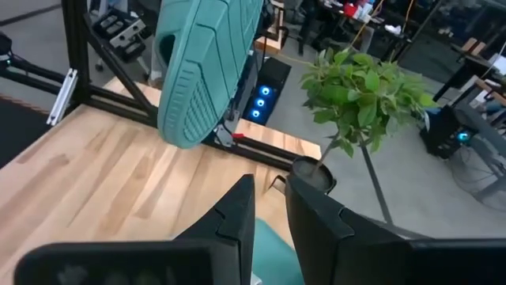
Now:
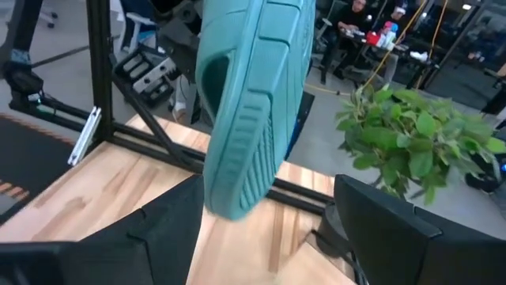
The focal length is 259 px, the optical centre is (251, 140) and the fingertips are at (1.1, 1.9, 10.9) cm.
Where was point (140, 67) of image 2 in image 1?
[115, 25]
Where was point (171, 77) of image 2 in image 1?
[143, 36]
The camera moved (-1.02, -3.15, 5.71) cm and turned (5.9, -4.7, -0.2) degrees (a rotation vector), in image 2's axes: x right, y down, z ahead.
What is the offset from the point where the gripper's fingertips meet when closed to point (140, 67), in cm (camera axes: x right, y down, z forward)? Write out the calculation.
In image 1: (115, 25)
Lens distortion: small
Corrected for the turn = (115, 25) rotated by (-5.9, 4.7, 0.2) degrees = (146, 59)
Parallax in y = 59 − 67 = -8 px, too small to triangulate
Depth by eye ≈ 25.7 cm
Right of the camera = (x − centre x) × depth / focal length = (140 − 251) × 25.7 / 259 = -11.0 cm
Down from the camera = (y − centre y) × depth / focal length = (67 − 140) × 25.7 / 259 = -7.2 cm
Offset = (right, down, depth) − fingertips = (-11.0, -7.2, 25.7) − (1.1, 1.9, 10.9) = (-12.1, -9.1, 14.8) cm
Between the fingers? no
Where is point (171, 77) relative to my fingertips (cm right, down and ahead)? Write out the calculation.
In image 1: (143, 36)
Lens distortion: small, but the point shifts too little to triangulate reliably
Depth by eye ≈ 27.1 cm
Right of the camera = (x − centre x) × depth / focal length = (171 − 251) × 27.1 / 259 = -8.4 cm
Down from the camera = (y − centre y) × depth / focal length = (77 − 140) × 27.1 / 259 = -6.6 cm
Offset = (right, down, depth) − fingertips = (-8.4, -6.6, 27.1) − (1.1, 1.9, 10.9) = (-9.5, -8.5, 16.2) cm
Between the fingers? no
